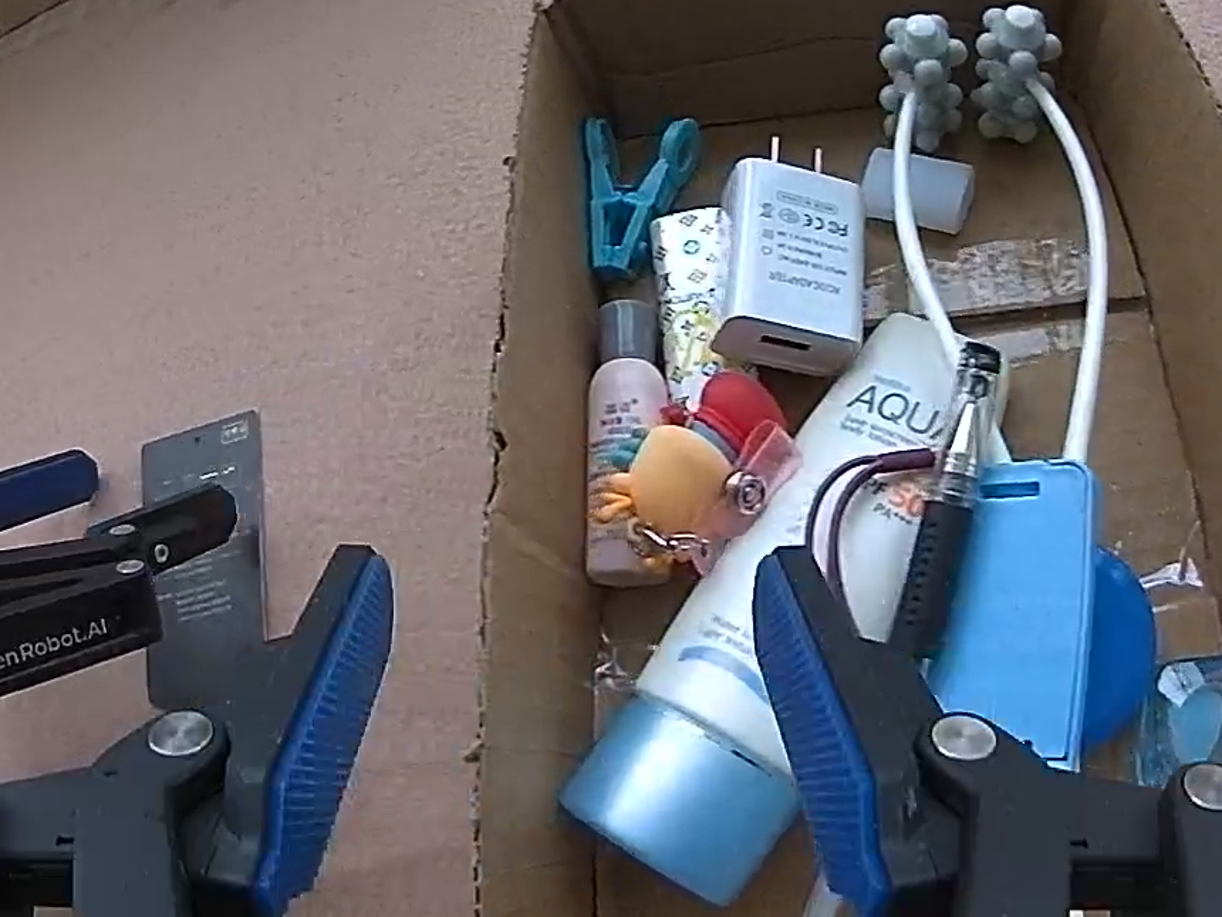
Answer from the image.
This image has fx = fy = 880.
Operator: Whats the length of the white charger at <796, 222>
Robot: about 5.1 centimetres
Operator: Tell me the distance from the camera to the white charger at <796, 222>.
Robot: about 20.8 centimetres
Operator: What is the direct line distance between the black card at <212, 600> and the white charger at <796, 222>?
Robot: about 20.2 centimetres
